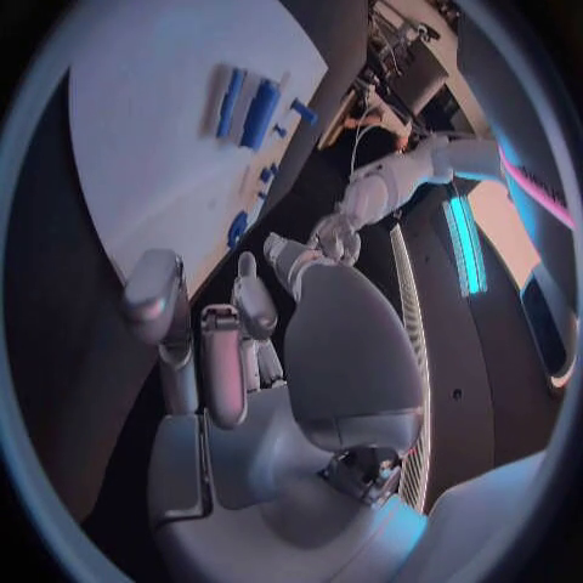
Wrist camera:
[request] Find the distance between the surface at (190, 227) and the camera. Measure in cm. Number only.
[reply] 18
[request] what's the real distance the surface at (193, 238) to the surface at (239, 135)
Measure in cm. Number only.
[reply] 13
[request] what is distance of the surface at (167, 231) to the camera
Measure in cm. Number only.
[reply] 14
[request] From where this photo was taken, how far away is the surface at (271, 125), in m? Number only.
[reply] 0.19
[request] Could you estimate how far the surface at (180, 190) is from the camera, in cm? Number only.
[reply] 13
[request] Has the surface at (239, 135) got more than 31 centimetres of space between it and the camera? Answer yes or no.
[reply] no
